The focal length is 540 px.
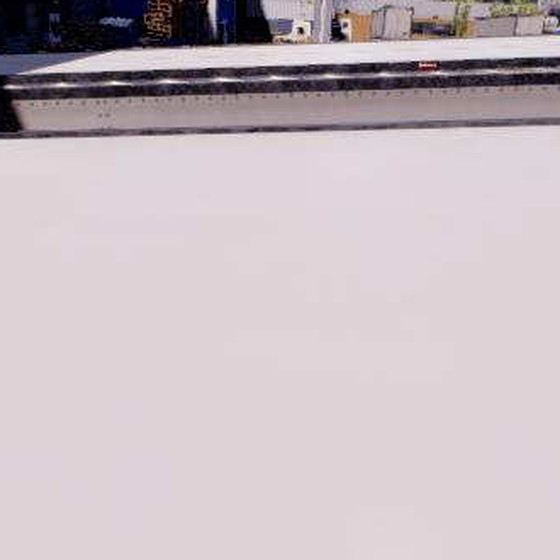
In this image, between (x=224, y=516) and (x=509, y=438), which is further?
(x=509, y=438)

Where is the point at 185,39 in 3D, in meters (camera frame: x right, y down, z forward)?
(-6.72, -17.29, 37.31)

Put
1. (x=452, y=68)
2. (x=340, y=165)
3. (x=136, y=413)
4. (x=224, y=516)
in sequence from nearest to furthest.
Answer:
(x=224, y=516)
(x=136, y=413)
(x=340, y=165)
(x=452, y=68)

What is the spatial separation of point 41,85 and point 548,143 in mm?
4354

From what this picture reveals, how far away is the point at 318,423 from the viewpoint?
31.5 inches

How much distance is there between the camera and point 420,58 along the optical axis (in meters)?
4.73

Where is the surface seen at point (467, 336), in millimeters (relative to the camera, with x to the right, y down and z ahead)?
(330, 95, 956)

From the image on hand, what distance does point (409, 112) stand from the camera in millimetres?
4548

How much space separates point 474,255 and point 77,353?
0.85 meters

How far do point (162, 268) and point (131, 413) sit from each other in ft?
1.54

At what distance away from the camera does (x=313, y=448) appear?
761mm

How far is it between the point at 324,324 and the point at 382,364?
0.49 feet

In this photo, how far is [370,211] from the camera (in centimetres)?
150

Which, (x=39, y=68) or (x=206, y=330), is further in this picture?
(x=39, y=68)

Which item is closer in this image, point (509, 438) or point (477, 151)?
point (509, 438)

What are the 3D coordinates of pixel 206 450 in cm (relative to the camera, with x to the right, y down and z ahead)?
(-10, 22, 77)

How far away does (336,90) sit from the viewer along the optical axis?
4.50 metres

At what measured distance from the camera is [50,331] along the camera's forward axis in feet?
3.47

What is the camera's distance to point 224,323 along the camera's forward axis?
3.42ft

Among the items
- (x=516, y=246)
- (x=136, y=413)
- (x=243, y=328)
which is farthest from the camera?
(x=516, y=246)

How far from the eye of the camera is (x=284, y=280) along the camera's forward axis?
1.17 meters

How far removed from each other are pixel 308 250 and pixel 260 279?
0.56 ft

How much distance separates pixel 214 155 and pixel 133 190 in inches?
17.8
